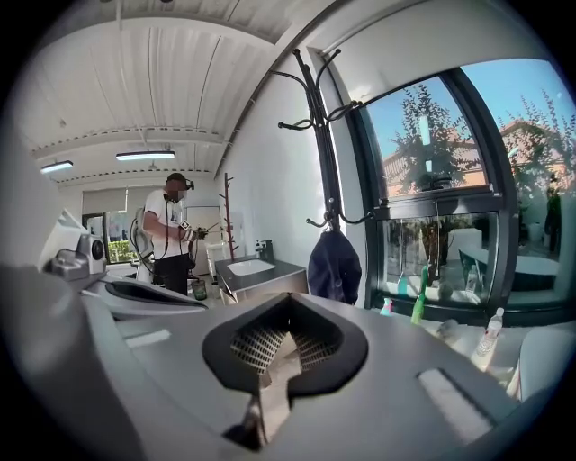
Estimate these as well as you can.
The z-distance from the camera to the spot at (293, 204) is 90 centimetres.
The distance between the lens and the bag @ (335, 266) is 25 centimetres.
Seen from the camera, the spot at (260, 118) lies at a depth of 127 centimetres.
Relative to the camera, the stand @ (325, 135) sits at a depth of 37 centimetres.
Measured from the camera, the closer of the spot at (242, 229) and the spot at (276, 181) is the spot at (276, 181).
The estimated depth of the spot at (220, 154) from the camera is 266 centimetres.
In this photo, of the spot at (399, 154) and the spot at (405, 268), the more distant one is the spot at (405, 268).
